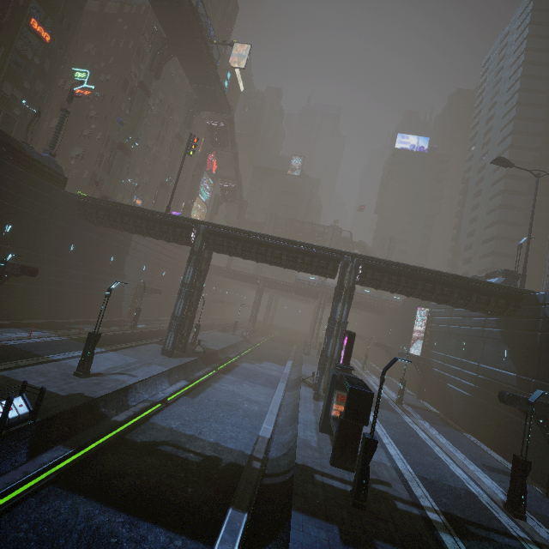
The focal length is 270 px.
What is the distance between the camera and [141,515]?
8.82 meters

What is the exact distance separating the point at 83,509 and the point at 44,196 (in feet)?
79.8

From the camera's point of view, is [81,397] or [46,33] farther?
[46,33]

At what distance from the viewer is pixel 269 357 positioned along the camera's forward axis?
137 ft

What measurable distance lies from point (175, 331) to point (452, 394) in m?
27.2

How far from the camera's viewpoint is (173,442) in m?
13.3

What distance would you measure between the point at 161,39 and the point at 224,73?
42544 millimetres

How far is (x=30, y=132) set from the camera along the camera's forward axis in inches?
1233

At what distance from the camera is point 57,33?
1246 inches

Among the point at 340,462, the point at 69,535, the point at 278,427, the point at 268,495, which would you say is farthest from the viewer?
the point at 278,427

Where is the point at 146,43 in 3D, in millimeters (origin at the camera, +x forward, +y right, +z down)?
(42094, -19666, -35451)

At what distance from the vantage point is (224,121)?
52250 mm

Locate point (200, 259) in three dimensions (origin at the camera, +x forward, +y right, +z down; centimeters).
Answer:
(2495, -675, -136)

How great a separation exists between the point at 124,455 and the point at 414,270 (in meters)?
22.5

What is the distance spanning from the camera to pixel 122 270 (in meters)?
34.9

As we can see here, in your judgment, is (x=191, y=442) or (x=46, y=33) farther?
(x=46, y=33)

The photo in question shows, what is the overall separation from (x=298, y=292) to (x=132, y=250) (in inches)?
1306

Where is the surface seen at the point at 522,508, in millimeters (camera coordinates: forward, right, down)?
(12086, 10934, 10292)

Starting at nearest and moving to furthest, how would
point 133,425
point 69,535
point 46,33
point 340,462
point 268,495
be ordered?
point 69,535
point 268,495
point 340,462
point 133,425
point 46,33

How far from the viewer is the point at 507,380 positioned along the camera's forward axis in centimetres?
2052

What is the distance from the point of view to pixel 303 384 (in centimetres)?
2594

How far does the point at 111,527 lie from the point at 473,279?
24405 millimetres

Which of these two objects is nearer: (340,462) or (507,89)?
(340,462)
